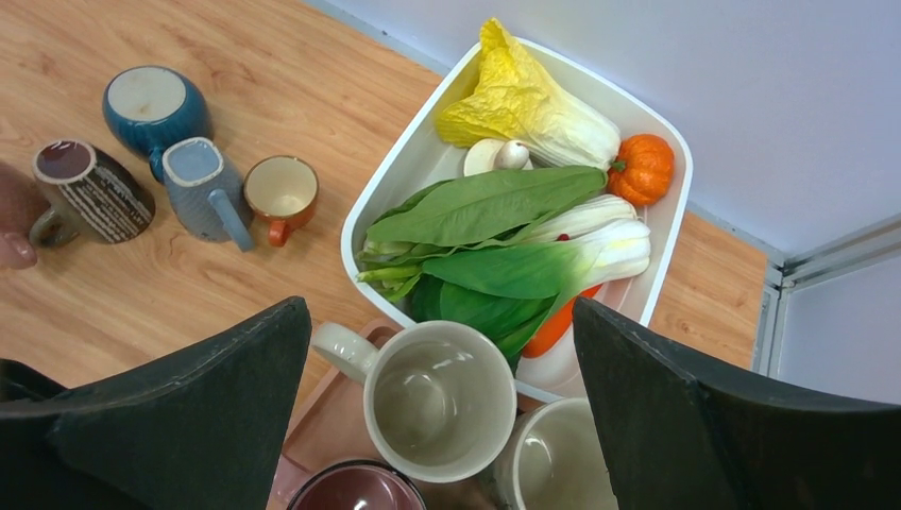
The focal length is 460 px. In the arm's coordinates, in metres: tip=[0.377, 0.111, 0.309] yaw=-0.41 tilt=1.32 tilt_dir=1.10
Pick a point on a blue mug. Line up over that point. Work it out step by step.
Blue mug: pixel (204, 183)
Going straight down, the gripper lands at: (368, 408)
Offset right in the image: about -0.147 m
Offset up in the image: about 0.157 m
Image right, in the arm's axes = (cos(yaw), sin(yaw)) = (cos(-0.41), sin(-0.41)) = (0.917, -0.399)
Image up, in the arm's axes = (-sin(yaw), cos(yaw)) = (0.399, 0.917)
Move = offset right * image right + offset up * image up = -0.147 * (0.917, -0.399) + 0.157 * (0.399, 0.917) = (-0.072, 0.203) m
Target = tip + move = (0.377, 0.111) + (-0.072, 0.203) = (0.305, 0.314) m
Distance to move = sqrt((-0.072)^2 + 0.203^2) = 0.215 m
Lined up before the move (within 0.02 m)? 0.215 >= 0.02, so no
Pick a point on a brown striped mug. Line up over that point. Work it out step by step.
Brown striped mug: pixel (101, 209)
Going straight down, the gripper lands at: (368, 408)
Offset right in the image: about -0.231 m
Offset up in the image: about 0.143 m
Image right, in the arm's axes = (cos(yaw), sin(yaw)) = (cos(-0.41), sin(-0.41)) = (0.917, -0.399)
Image up, in the arm's axes = (-sin(yaw), cos(yaw)) = (0.399, 0.917)
Move = offset right * image right + offset up * image up = -0.231 * (0.917, -0.399) + 0.143 * (0.399, 0.917) = (-0.155, 0.223) m
Target = tip + move = (0.377, 0.111) + (-0.155, 0.223) = (0.222, 0.334) m
Distance to move = sqrt((-0.155)^2 + 0.223^2) = 0.272 m
Lined up before the move (within 0.02 m)? 0.272 >= 0.02, so no
